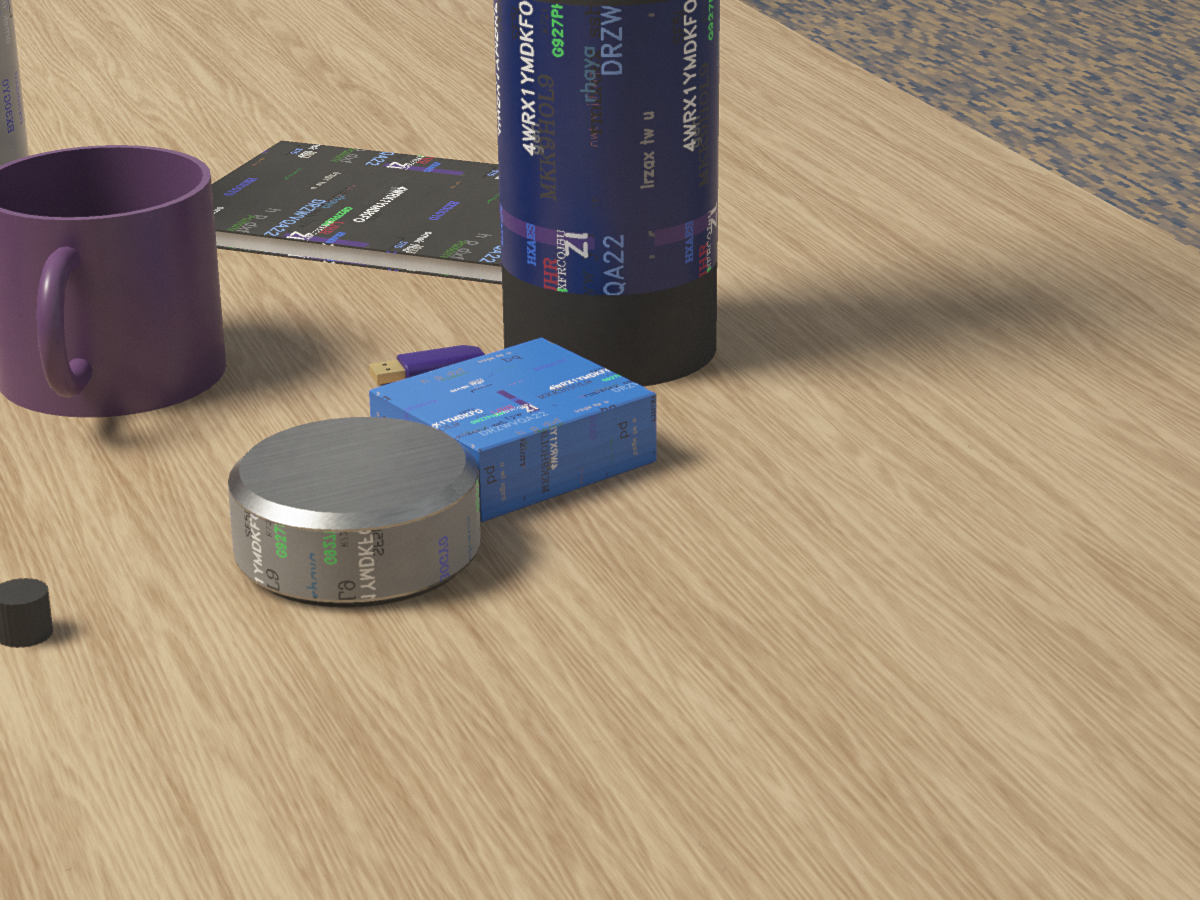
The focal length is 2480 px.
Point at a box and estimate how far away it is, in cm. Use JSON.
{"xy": [531, 420], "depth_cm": 88.9}
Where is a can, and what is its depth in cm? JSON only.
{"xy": [354, 511], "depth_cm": 81.0}
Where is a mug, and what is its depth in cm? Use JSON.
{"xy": [108, 281], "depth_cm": 94.5}
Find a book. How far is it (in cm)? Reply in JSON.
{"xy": [364, 210], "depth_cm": 115.6}
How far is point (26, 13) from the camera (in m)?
1.523
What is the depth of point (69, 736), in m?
0.751
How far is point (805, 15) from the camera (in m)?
4.228
